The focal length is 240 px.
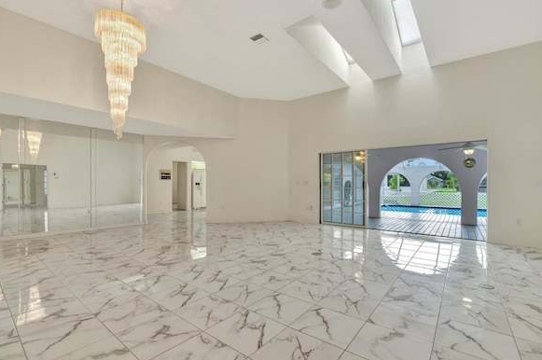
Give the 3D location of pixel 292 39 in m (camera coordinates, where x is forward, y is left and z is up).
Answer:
(4.50, -0.38, 2.57)

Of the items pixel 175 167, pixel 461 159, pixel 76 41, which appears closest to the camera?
pixel 76 41

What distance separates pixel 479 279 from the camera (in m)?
3.13

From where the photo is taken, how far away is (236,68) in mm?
5630

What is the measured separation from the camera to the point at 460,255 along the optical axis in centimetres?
423

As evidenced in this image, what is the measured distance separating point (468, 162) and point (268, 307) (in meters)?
8.94

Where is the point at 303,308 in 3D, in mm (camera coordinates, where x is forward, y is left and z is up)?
(2325, -309, -1236)

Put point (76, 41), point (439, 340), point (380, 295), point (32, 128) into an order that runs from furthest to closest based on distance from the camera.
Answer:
1. point (32, 128)
2. point (76, 41)
3. point (380, 295)
4. point (439, 340)

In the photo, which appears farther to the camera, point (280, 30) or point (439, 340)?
point (280, 30)

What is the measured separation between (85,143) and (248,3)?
5614 millimetres

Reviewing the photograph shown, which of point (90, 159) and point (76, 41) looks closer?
point (76, 41)

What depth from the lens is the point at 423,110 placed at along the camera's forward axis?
18.9 ft

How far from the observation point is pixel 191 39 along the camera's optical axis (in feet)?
14.5

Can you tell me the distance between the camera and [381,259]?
3895 millimetres

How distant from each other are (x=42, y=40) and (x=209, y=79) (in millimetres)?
3181

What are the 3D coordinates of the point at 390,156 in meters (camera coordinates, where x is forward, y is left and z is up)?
(9.33, -4.49, 0.89)

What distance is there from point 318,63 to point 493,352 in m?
5.34

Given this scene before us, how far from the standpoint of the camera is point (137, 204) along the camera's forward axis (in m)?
7.55

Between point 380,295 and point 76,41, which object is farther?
point 76,41

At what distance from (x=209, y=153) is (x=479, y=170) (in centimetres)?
886

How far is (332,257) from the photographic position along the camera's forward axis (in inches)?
156

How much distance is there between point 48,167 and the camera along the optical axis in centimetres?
582

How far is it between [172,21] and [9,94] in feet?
8.95
